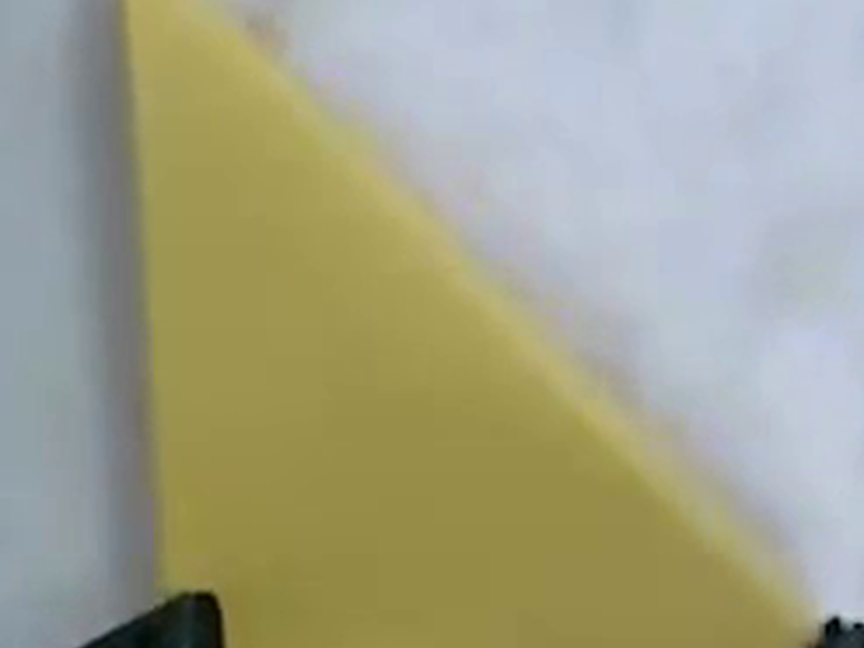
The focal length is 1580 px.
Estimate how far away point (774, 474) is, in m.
0.126
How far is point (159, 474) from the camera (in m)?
0.131
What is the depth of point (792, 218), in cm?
12.1
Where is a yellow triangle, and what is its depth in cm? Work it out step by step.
Location: (487, 597)
Edges: (159, 526), (704, 488)
Span in the image = √((704 − 159)² + (526 − 488)²) = 546 px
Real span ≈ 4.4 cm
Distance = focal length × real span ÷ span in the image = 1580 × 4.4 ÷ 546 = 12.7 cm
